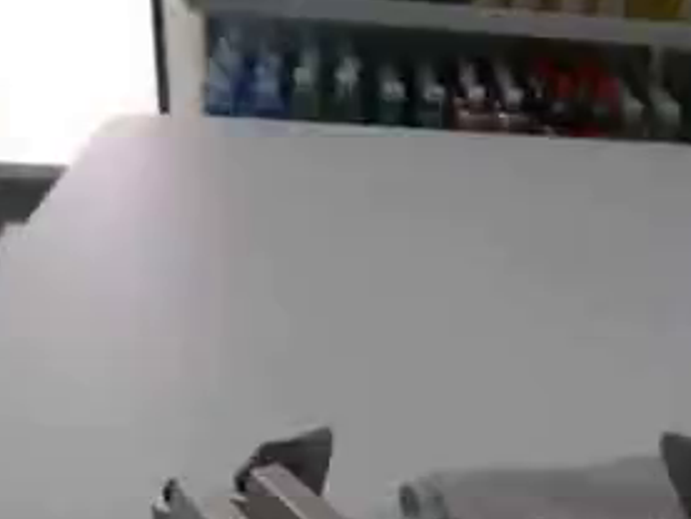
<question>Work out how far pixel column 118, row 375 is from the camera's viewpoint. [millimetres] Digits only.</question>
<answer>394</answer>
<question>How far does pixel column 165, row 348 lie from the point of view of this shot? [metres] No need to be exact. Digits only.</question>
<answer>0.41</answer>
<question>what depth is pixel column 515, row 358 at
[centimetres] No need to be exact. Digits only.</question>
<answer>41</answer>
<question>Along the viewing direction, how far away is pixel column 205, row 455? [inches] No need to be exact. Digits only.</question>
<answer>14</answer>
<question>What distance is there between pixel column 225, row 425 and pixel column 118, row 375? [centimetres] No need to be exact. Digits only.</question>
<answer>6</answer>
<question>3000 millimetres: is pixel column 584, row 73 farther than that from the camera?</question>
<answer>no</answer>
